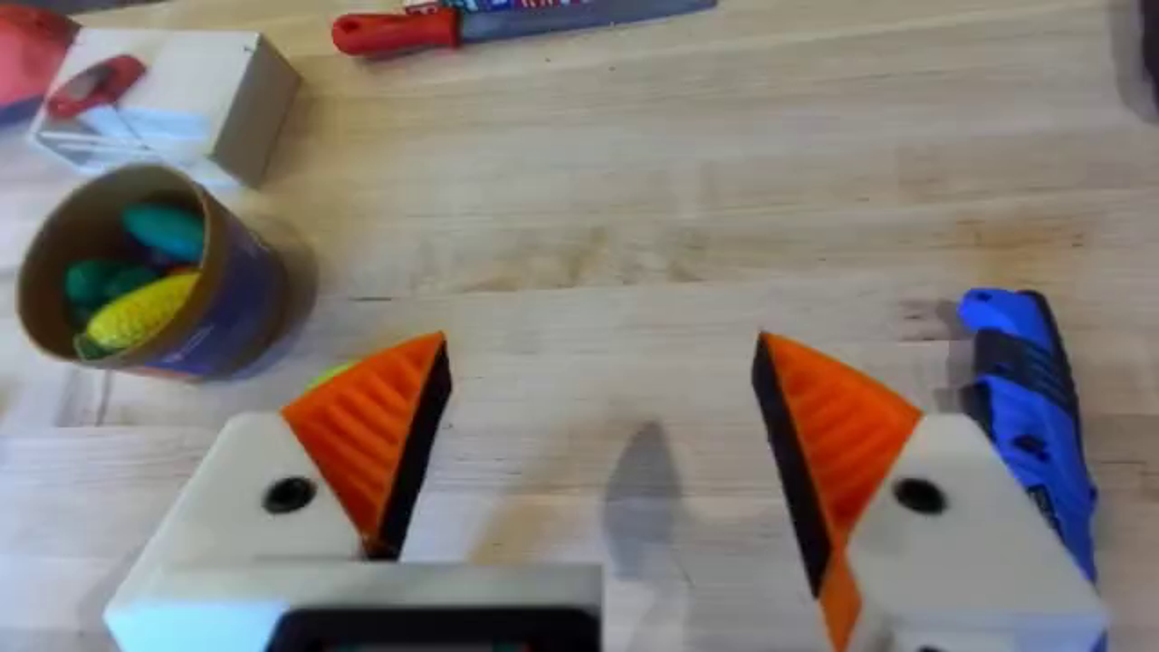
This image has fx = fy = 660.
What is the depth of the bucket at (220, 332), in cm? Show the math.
True size: about 13.7 cm
Edge pixels: (141, 374), (169, 169)
Apparent size = sqrt((169 - 141)^2 + (374 - 169)^2) = 207 px
Depth = focal length * true size / apparent size = 660 * 13.7 / 207 = 43.7 cm
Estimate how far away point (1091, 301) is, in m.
0.386
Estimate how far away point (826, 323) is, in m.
0.412
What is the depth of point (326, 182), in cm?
52.5
